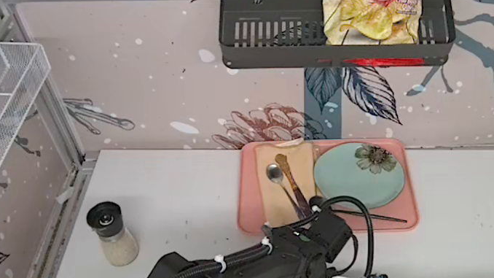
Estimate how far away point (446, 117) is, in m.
1.208
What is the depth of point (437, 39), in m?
0.945
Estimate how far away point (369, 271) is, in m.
0.851
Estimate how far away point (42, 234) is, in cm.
114.8
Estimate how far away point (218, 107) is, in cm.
119.1
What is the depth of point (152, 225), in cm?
110.9
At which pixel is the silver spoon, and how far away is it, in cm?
(273, 171), 116.9 cm
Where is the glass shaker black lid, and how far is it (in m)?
(118, 246), 1.011 m
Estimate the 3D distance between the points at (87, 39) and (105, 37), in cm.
3.4
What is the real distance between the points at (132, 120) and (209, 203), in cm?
28.1
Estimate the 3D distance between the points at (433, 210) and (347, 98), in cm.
31.1
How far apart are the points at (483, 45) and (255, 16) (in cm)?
47.0
